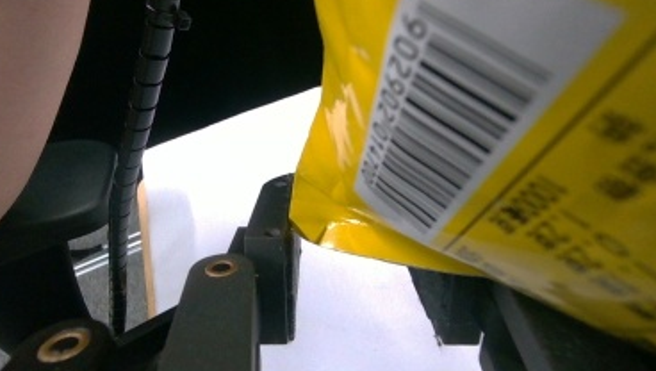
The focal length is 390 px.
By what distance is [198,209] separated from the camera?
29.3 centimetres

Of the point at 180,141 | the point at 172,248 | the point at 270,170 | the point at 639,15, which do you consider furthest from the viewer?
the point at 180,141

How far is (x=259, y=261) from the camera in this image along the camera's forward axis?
0.079 m

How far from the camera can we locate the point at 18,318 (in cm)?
26.9

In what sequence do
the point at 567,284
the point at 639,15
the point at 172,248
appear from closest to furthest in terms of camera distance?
the point at 639,15, the point at 567,284, the point at 172,248

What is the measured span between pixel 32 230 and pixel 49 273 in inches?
2.95

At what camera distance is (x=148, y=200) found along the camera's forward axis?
0.309 metres

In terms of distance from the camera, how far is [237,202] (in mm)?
291

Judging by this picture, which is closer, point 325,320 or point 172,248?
point 325,320

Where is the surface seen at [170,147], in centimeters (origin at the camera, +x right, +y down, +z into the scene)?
(-14.6, -3.5, 35.5)

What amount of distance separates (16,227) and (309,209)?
0.706ft

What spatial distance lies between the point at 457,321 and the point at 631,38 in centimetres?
6.2

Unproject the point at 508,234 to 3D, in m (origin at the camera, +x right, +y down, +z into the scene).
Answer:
(0.029, 0.008, 0.062)

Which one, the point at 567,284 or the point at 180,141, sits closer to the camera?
the point at 567,284

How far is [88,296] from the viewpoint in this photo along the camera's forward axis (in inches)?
40.67

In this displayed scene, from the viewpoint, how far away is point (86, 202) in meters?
0.228

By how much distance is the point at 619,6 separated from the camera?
0.037 metres

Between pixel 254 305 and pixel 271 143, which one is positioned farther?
pixel 271 143

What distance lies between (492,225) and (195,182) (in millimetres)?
286

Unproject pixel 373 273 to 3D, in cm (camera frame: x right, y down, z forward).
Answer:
(2.7, 5.2, 23.0)

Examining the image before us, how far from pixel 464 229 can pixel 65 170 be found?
0.262 metres

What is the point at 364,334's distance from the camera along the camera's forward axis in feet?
0.677

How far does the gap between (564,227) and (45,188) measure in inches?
10.63
